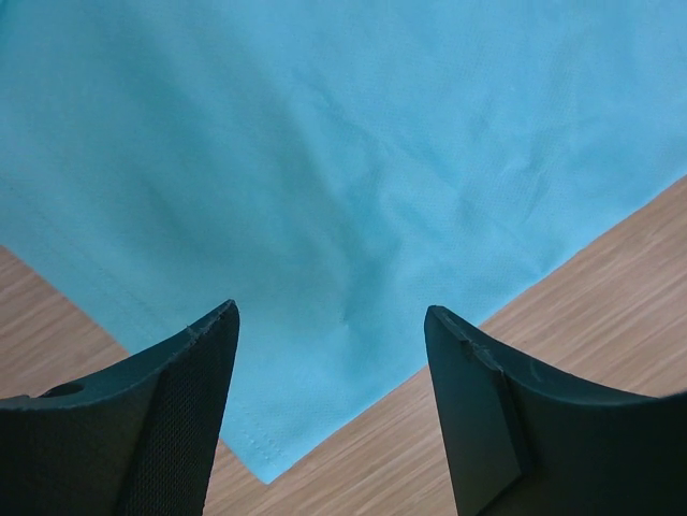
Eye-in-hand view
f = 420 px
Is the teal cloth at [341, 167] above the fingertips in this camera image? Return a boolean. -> True
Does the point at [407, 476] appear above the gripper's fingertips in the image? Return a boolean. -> False
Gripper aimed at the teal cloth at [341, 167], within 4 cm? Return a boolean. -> True
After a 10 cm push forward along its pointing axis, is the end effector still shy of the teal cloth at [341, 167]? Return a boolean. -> False
